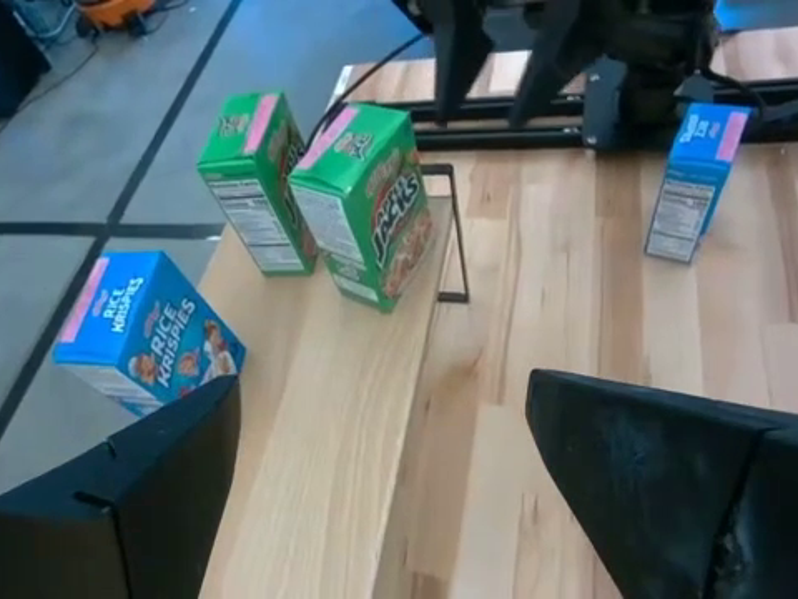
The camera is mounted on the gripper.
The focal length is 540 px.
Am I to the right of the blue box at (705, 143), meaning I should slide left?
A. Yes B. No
B
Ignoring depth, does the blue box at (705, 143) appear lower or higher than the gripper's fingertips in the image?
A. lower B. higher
B
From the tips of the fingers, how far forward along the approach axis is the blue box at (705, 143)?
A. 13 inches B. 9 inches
A
